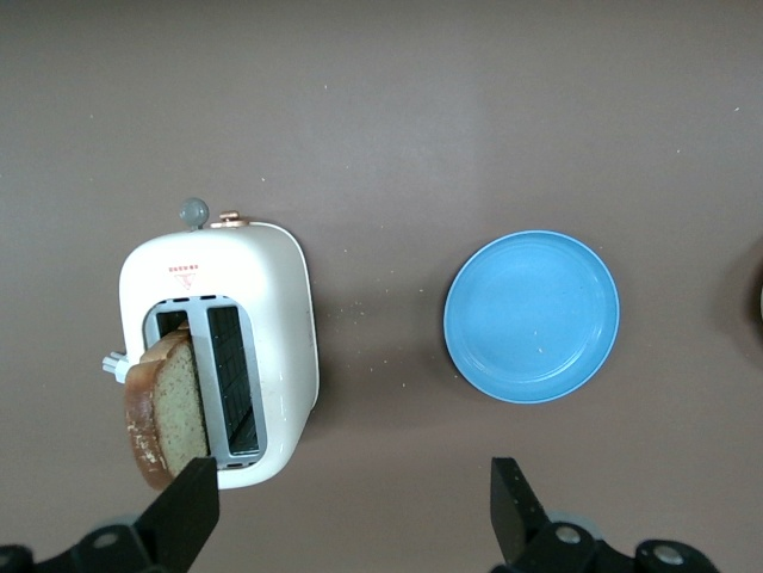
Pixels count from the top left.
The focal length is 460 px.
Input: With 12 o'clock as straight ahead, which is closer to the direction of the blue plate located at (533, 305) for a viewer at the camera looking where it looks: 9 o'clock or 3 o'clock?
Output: 3 o'clock
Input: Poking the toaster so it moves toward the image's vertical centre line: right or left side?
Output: left
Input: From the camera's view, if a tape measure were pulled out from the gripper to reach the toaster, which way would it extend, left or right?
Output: left
